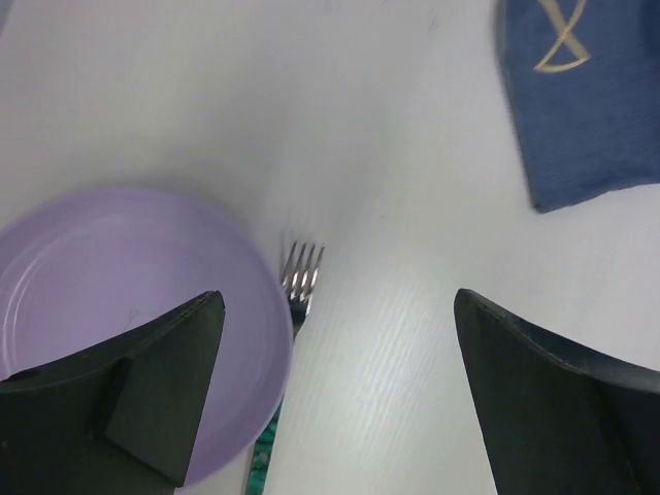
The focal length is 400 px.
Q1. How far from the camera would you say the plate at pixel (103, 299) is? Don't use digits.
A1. twenty-seven centimetres

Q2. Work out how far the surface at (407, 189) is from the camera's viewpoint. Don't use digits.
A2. thirty centimetres

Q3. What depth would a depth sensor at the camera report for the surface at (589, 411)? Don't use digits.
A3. seven centimetres

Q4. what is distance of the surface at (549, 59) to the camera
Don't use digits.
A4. thirty-one centimetres

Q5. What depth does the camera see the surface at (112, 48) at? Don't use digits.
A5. twenty-six centimetres

